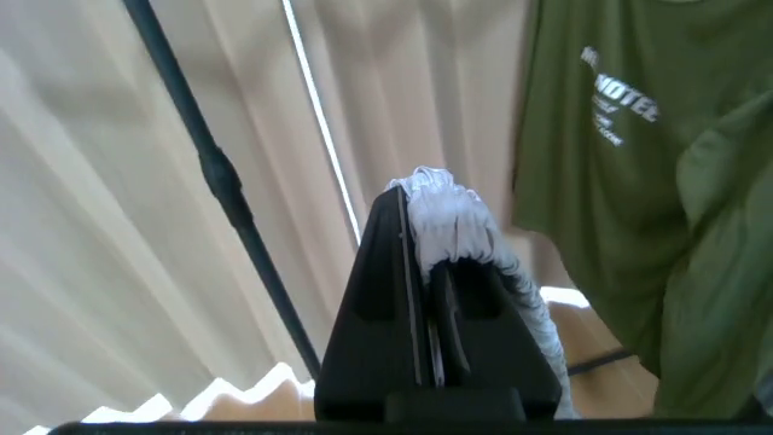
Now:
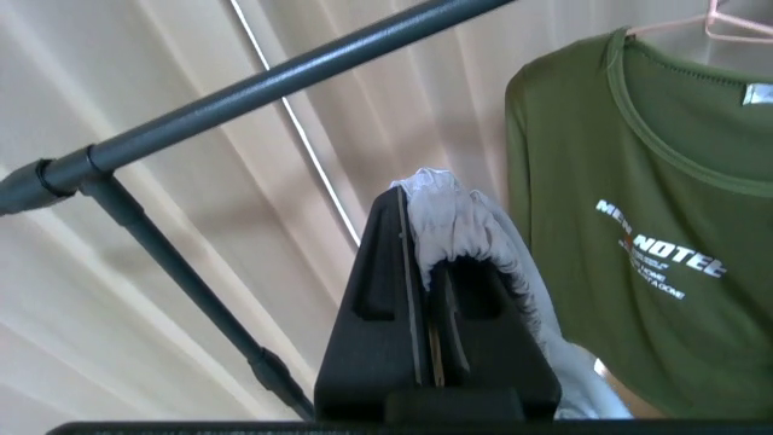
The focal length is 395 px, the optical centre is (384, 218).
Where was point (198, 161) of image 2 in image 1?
out of view
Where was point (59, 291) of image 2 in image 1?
out of view
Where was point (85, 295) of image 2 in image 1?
[0, 136]
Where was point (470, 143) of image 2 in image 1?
[446, 15]
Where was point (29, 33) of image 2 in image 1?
out of view
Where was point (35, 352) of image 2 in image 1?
out of view
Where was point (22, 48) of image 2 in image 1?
out of view
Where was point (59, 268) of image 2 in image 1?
out of view
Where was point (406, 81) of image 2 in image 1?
out of view
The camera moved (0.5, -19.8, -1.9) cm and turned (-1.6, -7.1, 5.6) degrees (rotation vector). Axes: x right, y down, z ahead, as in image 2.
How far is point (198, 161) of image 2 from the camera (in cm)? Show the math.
Match in image 1: out of view, so can't triangulate
Depth ≈ 48.4 cm
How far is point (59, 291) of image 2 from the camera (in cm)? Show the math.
Match in image 1: out of view, so can't triangulate
Depth ≈ 58.8 cm
